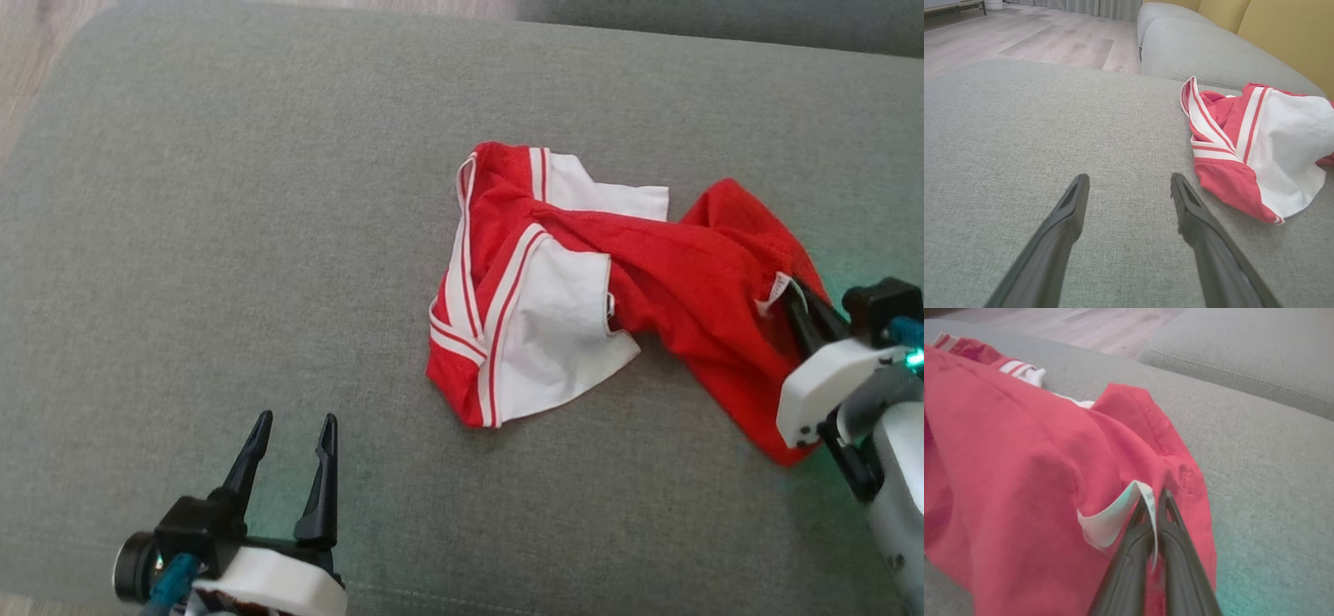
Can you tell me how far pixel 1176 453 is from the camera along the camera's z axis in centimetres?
14.1

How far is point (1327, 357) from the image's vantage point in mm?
378

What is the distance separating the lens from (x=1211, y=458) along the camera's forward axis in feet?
0.518

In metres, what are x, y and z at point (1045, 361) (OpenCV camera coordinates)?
(-0.099, -0.120, 0.272)

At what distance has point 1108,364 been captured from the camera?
0.279 meters

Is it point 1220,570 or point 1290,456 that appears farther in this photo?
point 1290,456

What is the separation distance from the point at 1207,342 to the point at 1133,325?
4.448ft

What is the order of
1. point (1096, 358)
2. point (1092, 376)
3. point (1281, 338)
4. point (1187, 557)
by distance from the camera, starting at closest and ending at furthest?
point (1187, 557) < point (1092, 376) < point (1096, 358) < point (1281, 338)

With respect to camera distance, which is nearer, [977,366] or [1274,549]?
[1274,549]

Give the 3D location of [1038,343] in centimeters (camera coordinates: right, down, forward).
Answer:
(-12.5, -16.7, 32.1)

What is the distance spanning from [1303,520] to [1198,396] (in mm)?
159

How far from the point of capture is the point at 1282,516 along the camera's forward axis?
12.4 centimetres

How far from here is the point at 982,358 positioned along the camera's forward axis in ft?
0.745

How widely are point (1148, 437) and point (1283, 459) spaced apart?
0.384 feet

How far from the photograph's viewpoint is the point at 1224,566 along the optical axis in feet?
0.343

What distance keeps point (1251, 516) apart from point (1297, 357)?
422 mm

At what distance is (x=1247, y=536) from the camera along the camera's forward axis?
115 mm

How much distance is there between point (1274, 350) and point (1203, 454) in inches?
14.95

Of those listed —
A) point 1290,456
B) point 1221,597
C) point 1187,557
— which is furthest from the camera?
point 1290,456

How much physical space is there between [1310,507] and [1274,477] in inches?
1.25

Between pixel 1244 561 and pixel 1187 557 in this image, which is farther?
pixel 1244 561

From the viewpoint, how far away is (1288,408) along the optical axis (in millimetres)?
234

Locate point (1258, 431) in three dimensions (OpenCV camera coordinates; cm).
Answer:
(12.2, -2.9, 18.7)
